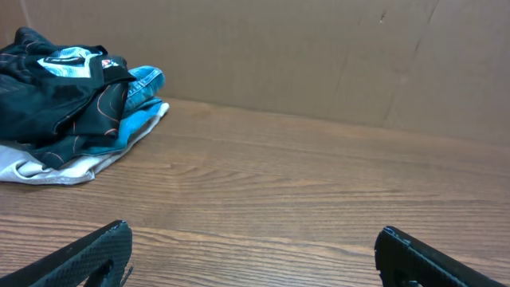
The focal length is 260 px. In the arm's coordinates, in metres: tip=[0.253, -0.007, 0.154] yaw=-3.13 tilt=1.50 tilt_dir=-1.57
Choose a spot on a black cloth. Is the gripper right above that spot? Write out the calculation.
Black cloth: at (60, 111)
Spot straight below the gripper: below the image
Gap right in the image ~ -0.228 m
Gap up in the image ~ 0.224 m
Image right, in the arm's axes = (cos(yaw), sin(yaw)) = (cos(-3.13), sin(-3.13)) = (-1.000, -0.012)
Image up, in the arm's axes = (-sin(yaw), cos(yaw)) = (0.012, -1.000)
Move = gap right * image right + gap up * image up = -0.228 * (-1.000, -0.012) + 0.224 * (0.012, -1.000) = (0.231, -0.221) m
New position = tip + move = (0.253, -0.007) + (0.231, -0.221) = (0.484, -0.228) m
Distance to move = sqrt(0.231**2 + (-0.221)**2) = 0.320 m
Lined up (within 0.02 m)? 0.320 >= 0.02, so no
